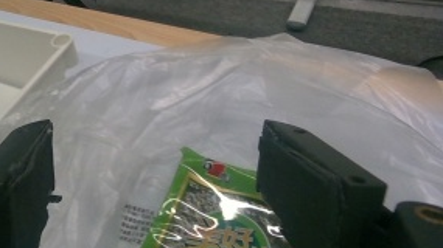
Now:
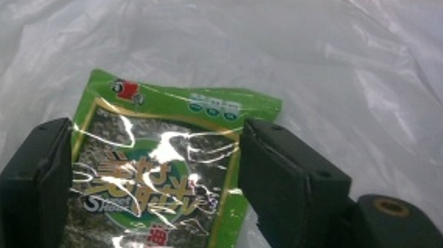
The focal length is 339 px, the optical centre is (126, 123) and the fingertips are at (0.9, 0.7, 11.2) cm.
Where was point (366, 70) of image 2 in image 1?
[426, 181]
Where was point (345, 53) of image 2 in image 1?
[408, 165]
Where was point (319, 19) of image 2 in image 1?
[385, 135]
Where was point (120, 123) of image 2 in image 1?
[208, 195]
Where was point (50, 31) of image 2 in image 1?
[146, 110]
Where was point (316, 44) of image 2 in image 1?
[382, 154]
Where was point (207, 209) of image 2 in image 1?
out of view
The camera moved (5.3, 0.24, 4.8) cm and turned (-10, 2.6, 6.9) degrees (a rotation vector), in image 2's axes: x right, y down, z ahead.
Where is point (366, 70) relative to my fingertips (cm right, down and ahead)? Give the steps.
In image 1: (426, 181)
Lens distortion: small
Without the rotation = (426, 181) rotated by (10, -2.6, -6.9) degrees = (399, 87)
Parallax in x = 399 - 366 = 33 px
Pixels from centre = 399 - 126 = 273 px
Depth = (focal length · move right - pixels from centre · move ahead) / parallax = (339 · 5.3 - 273 · 4.8) / 33 = (1796.7 - 1310.4) / 33 = 486.3 / 33 = 14.7 cm
Right of the camera = (x - centre x) · depth / focal length = (366 - 126) · 14.7 / 339 = 10.4 cm
Down from the camera = (y - centre y) · depth / focal length = (70 - 123) · 14.7 / 339 = -2.3 cm
From the fingertips = (right, down, depth) - fingertips = (10.4, -2.3, 14.7) - (0.9, 0.7, 11.2) = (9.5, -3.0, 3.5) cm
Between the fingers? no
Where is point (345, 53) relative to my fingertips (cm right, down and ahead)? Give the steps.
In image 1: (408, 165)
Lens distortion: small
Without the rotation = (408, 165) rotated by (10, -2.6, -6.9) degrees = (383, 73)
Parallax in x = 383 - 345 = 38 px
Pixels from centre = 383 - 126 = 257 px
Depth = (focal length · move right - pixels from centre · move ahead) / parallax = (339 · 5.3 - 257 · 4.8) / 38 = (1796.7 - 1233.6) / 38 = 563.1 / 38 = 14.8 cm
Right of the camera = (x - centre x) · depth / focal length = (345 - 126) · 14.8 / 339 = 9.6 cm
Down from the camera = (y - centre y) · depth / focal length = (53 - 123) · 14.8 / 339 = -3.1 cm
From the fingertips = (right, down, depth) - fingertips = (9.6, -3.1, 14.8) - (0.9, 0.7, 11.2) = (8.7, -3.8, 3.6) cm
Between the fingers? no
